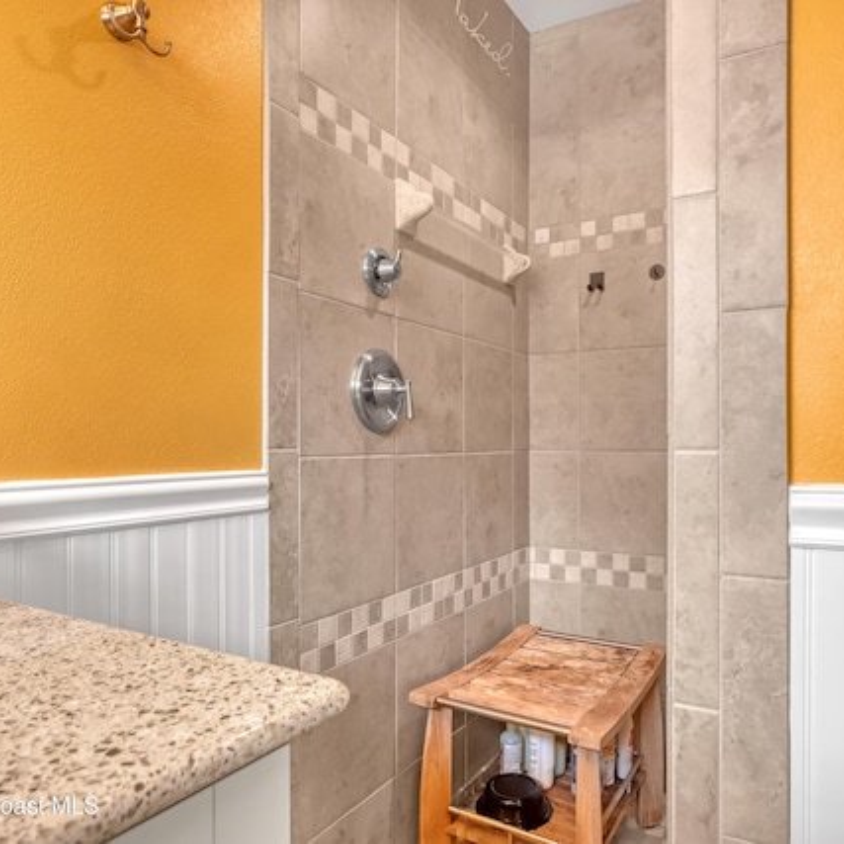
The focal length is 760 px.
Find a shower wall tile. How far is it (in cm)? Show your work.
Position in the image: (754, 180)
Edge pixels: (752, 307), (756, 52)
Size in the image = √((756 − 752)² + (307 − 52)²) = 255 px
Actual size ≈ 34.5 cm
Distance from the camera = focal length × actual size / size in the image = 760 × 34.5 / 255 = 102.8 cm
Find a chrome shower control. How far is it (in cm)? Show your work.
Position in the image: (380, 392)
Edge pixels: (368, 350), (390, 429)
Size in the image = √((390 − 368)² + (429 − 350)²) = 82 px
Actual size ≈ 15.8 cm
Distance from the camera = focal length × actual size / size in the image = 760 × 15.8 / 82 = 146.4 cm
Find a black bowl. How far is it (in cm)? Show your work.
Position in the image: (514, 801)
Edge pixels: (485, 791), (552, 813)
Size in the image = √((552 − 485)² + (813 − 791)²) = 71 px
Actual size ≈ 13.7 cm
Distance from the camera = focal length × actual size / size in the image = 760 × 13.7 / 71 = 146.6 cm
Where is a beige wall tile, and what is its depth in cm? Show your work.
Position in the image: (754, 443)
Edge pixels: (754, 311), (754, 574)
Size in the image = 574 − 311 = 263 px
Actual size ≈ 35.6 cm
Distance from the camera = focal length × actual size / size in the image = 760 × 35.6 / 263 = 102.9 cm
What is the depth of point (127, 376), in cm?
101.7
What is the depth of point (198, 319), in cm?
111.4
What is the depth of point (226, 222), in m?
1.155
